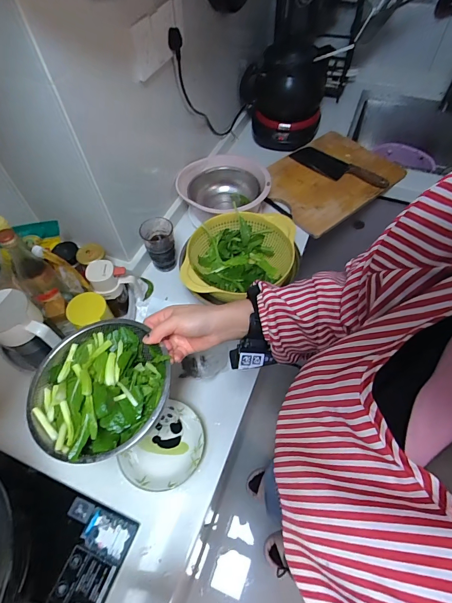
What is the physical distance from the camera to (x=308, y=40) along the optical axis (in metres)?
1.151

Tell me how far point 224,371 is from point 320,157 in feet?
2.386

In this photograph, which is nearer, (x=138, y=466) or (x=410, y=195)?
(x=138, y=466)

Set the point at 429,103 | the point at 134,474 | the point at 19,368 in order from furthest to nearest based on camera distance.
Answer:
1. the point at 429,103
2. the point at 19,368
3. the point at 134,474

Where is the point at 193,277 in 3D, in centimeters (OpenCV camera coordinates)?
(-6.7, -5.0, 70.6)

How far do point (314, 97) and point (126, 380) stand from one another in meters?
1.057

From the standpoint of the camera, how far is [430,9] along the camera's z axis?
1081 millimetres

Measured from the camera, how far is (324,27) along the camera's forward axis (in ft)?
3.729

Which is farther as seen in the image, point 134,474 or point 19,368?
point 19,368

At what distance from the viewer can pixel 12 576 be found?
419mm

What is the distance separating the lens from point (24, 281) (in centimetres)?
64.6

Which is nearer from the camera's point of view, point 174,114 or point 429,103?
point 174,114

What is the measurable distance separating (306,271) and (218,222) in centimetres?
51.8

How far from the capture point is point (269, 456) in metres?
1.240

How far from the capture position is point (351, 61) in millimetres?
1214

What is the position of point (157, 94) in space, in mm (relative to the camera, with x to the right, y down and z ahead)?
(-164, -495, 817)

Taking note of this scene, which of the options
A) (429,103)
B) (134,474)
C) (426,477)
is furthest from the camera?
(429,103)

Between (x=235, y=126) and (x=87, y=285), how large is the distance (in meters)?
0.774

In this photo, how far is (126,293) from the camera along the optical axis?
74.4 cm

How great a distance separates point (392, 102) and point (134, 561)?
1506 millimetres

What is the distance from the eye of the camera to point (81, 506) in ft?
1.873

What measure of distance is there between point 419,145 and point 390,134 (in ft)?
0.351

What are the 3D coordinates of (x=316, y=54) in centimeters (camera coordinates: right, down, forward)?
(25.6, -69.8, 96.4)
